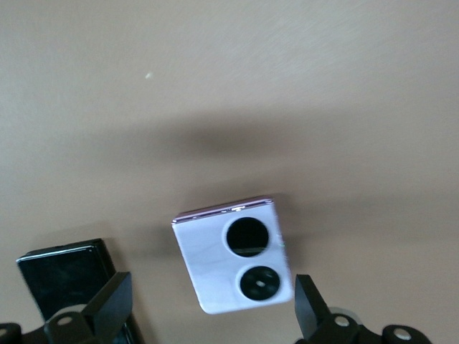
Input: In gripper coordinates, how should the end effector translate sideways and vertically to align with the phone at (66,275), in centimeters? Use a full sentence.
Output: The sideways and vertical offset from the gripper's axis to the phone at (66,275) is 12.3cm left and 2.3cm down.
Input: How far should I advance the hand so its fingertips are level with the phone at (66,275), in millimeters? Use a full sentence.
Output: In the gripper's forward direction, the gap from the tips to the phone at (66,275) measures 55mm.
